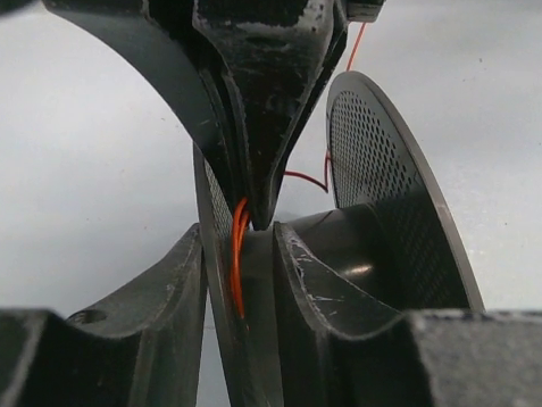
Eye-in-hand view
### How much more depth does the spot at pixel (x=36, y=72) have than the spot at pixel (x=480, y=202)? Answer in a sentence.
The gap is 8.2 centimetres.

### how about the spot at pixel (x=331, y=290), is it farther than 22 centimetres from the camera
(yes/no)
No

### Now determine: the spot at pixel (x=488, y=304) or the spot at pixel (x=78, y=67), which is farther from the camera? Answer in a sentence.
The spot at pixel (x=78, y=67) is further.

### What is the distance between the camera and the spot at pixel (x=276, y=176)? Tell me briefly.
Around 15.0 centimetres.

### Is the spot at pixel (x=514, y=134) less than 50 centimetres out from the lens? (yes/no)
Yes

